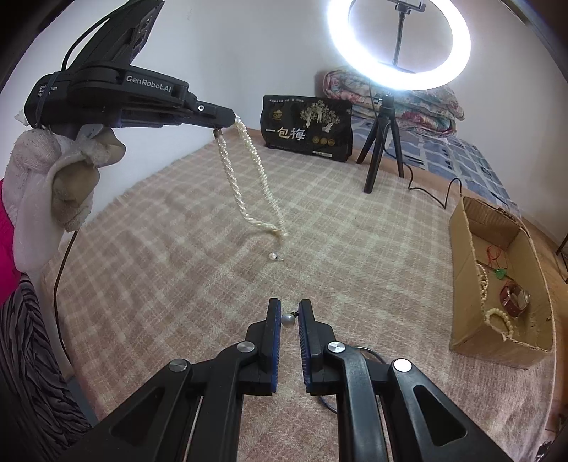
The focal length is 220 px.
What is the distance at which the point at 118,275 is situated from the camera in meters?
0.254

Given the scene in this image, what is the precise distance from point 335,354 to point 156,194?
1.511ft

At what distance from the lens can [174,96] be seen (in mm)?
104

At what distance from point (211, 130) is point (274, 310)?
26.08 inches

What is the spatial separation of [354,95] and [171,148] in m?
0.920

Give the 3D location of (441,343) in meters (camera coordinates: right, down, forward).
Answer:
(0.170, 0.106, 0.177)

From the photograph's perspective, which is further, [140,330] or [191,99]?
[140,330]

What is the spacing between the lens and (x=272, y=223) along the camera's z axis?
31.9 centimetres

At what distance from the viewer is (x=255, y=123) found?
0.736 metres

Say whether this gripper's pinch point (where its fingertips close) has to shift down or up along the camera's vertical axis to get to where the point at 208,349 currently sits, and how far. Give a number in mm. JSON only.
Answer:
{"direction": "down", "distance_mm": 65}

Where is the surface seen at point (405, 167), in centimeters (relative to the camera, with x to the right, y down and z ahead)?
(30.7, -20.1, 47.2)

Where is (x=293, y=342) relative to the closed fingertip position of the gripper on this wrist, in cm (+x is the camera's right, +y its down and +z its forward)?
(0.6, 5.5, 6.8)

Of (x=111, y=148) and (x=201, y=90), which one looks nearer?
(x=111, y=148)

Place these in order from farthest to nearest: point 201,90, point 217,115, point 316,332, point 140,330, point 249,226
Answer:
point 201,90, point 249,226, point 140,330, point 217,115, point 316,332

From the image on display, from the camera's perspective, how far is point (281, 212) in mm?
336

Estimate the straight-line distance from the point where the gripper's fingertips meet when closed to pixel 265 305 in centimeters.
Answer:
10.2

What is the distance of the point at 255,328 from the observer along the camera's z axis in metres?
0.087

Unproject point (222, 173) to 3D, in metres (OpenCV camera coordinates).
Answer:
(-0.136, -0.156, 0.436)

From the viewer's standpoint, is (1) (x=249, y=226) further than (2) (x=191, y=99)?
Yes

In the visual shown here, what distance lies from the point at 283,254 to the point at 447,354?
234 mm

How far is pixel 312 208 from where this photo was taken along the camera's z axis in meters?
0.345

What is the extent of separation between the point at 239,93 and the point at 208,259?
62.6 centimetres

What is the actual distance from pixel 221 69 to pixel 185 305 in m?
0.670

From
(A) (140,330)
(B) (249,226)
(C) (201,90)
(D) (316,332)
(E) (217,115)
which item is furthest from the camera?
(C) (201,90)

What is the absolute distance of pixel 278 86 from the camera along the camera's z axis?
2.400 feet

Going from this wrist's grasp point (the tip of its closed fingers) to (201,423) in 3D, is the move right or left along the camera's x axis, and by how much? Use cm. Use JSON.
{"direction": "left", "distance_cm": 2.2}

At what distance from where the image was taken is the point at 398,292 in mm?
228
